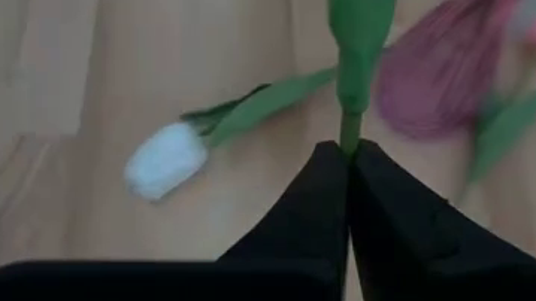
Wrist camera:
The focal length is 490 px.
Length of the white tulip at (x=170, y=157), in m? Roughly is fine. 0.05 metres
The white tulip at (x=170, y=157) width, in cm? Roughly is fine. 3 centimetres
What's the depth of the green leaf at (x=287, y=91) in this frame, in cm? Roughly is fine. 32 centimetres
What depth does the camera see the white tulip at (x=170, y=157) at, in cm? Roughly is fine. 28 centimetres
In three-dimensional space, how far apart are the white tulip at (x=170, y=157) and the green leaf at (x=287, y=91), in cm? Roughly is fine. 8 centimetres
